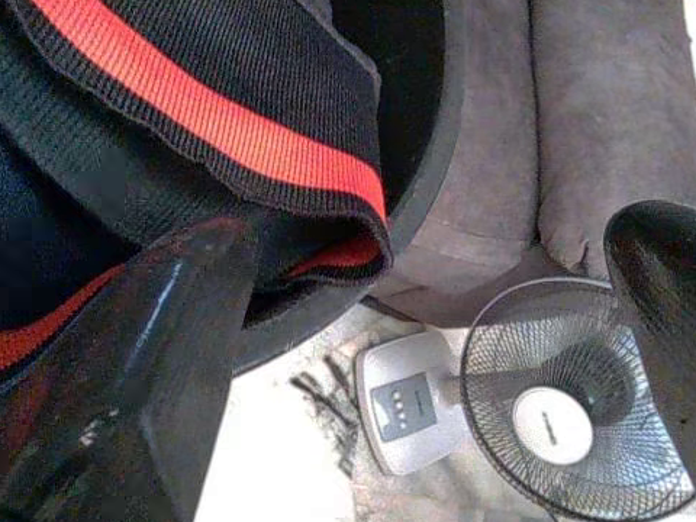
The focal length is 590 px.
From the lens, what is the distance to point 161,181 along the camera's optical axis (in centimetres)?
12.8

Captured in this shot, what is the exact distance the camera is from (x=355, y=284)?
15.7cm

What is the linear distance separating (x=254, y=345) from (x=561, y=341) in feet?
2.446

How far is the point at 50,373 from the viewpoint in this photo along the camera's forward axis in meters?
0.064

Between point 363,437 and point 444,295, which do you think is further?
point 363,437

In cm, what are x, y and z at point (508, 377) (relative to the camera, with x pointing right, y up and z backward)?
(23.3, -17.0, -85.1)

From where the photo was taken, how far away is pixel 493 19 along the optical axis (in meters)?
0.808

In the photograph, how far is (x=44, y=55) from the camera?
0.104 m

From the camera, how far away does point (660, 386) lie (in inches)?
3.56

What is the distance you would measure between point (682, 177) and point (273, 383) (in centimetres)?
65.8

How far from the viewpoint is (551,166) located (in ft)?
2.541

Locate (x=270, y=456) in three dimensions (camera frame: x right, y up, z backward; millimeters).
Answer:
(-120, -302, -912)

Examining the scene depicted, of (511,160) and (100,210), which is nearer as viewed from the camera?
(100,210)

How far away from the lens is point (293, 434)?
37.26 inches

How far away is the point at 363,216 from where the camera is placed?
142 millimetres

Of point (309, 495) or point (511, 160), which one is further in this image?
point (309, 495)

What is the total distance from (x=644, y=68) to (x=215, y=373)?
0.885m

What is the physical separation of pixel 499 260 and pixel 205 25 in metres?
0.664

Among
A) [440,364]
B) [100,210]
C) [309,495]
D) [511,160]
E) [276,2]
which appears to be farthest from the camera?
[440,364]

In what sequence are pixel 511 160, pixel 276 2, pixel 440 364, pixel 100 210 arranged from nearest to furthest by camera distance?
pixel 100 210 → pixel 276 2 → pixel 511 160 → pixel 440 364

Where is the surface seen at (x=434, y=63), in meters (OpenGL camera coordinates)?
(0.034, 0.078, -0.229)

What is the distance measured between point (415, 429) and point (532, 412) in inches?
13.25

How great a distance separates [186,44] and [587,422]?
0.703m
